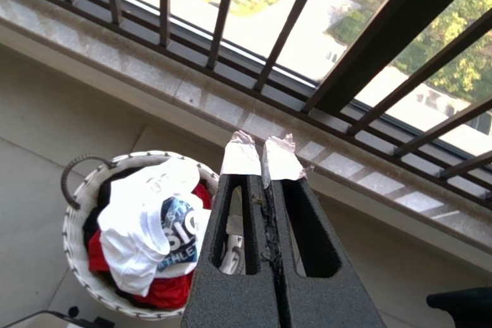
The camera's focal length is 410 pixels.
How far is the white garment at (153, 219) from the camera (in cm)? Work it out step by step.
Physical size: about 20.1 cm
Opposite edges: (137, 171), (172, 276)
Size in the image = sqrt((172 - 137)^2 + (276 - 171)^2) = 111 px
Depth = focal length * physical size / size in the image = 410 * 20.1 / 111 = 74.2 cm
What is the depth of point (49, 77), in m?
1.057
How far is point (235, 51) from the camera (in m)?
0.847
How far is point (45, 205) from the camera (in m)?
1.031
